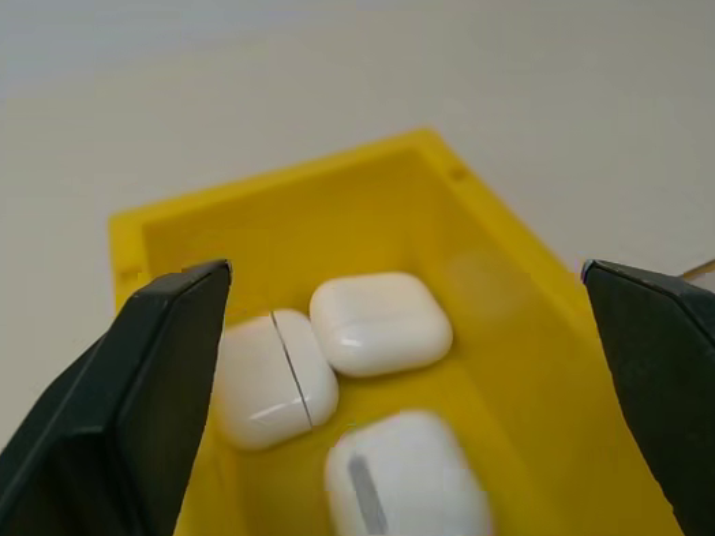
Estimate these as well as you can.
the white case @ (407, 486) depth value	15.1 cm.
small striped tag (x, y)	No small striped tag visible.
